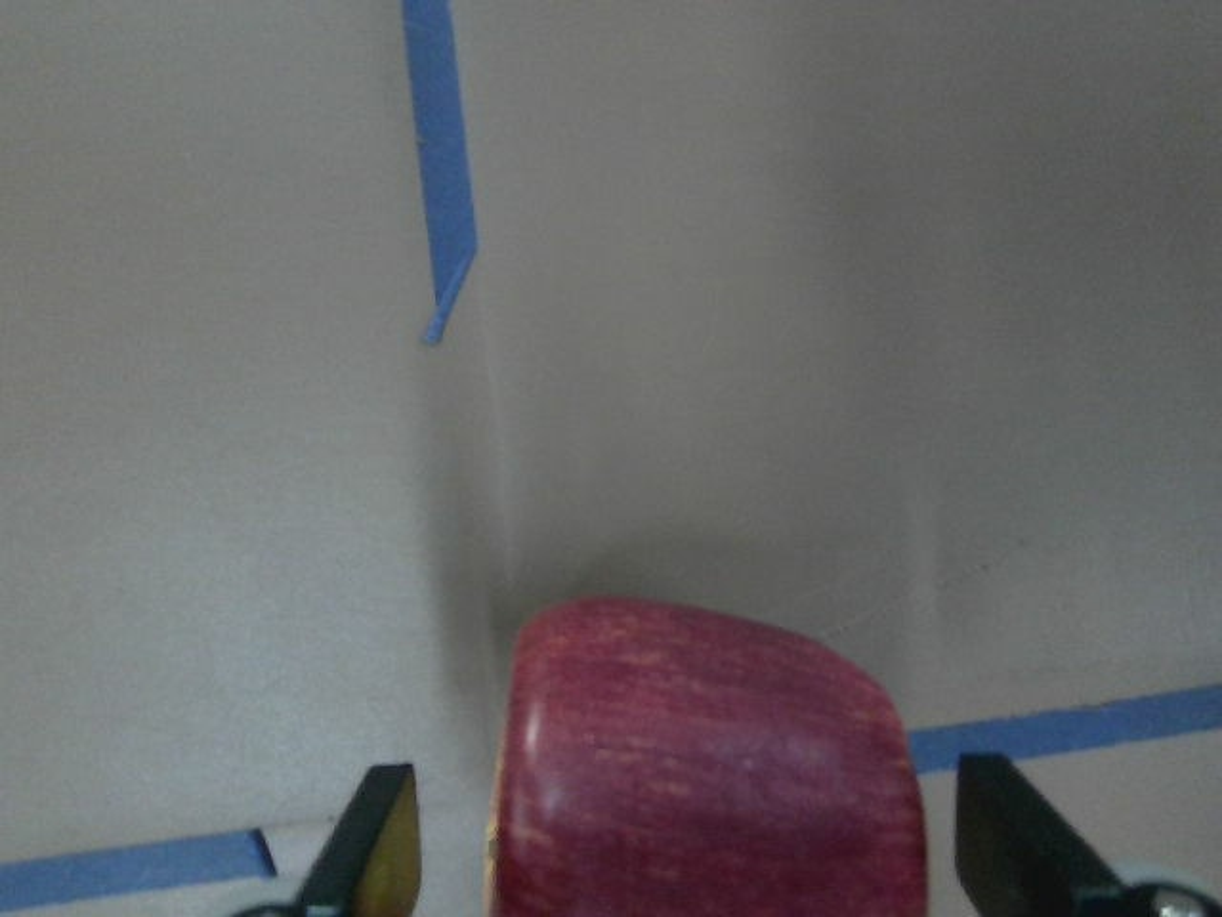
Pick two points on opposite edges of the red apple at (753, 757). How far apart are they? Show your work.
Physical size ≈ 6.7 cm
Edges: (503, 757), (907, 757)
Size in the image = 907 - 503 = 404 px
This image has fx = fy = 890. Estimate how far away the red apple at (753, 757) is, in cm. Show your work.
Distance from the camera = focal length × physical size / size in the image = 890 × 6.7 / 404 = 14.8 cm
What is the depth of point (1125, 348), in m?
0.193
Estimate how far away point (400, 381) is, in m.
0.183
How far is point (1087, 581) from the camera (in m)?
0.194
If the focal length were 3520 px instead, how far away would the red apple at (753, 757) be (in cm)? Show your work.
Distance from the camera = focal length × physical size / size in the image = 3520 × 6.7 / 404 = 58.4 cm
